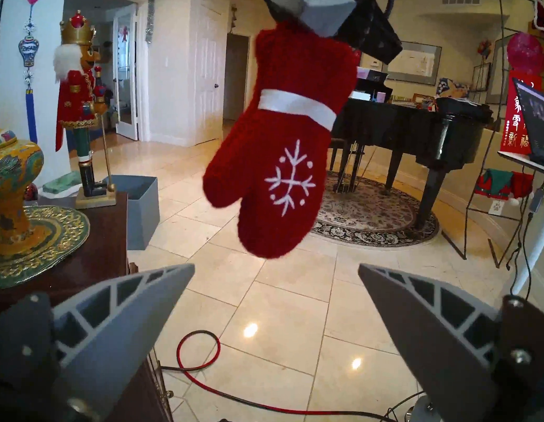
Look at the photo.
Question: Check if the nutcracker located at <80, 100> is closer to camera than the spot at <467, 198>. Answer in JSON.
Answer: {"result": true}

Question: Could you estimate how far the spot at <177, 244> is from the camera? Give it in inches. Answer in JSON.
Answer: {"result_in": 61}

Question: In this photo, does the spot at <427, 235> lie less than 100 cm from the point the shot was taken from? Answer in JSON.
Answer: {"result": false}

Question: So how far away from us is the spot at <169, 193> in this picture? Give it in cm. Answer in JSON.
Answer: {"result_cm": 218}

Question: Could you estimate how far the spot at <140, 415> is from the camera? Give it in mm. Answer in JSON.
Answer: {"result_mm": 491}

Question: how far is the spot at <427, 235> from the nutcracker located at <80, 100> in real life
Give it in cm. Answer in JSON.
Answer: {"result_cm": 234}

